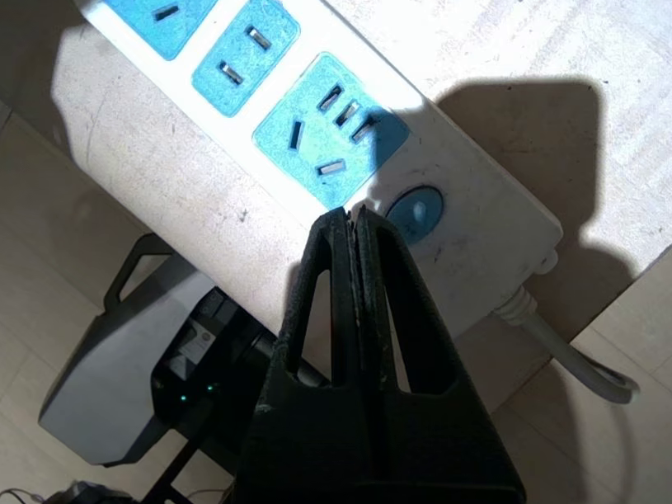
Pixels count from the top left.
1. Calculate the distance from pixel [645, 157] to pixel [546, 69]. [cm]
It's about 4.1cm.
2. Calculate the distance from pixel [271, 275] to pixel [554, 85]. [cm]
It's about 11.4cm.
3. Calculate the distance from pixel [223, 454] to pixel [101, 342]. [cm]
It's about 28.3cm.
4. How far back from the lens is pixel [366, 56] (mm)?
About 167mm from the camera.
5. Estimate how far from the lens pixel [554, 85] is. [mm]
169mm.
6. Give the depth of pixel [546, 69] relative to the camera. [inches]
About 6.6in.
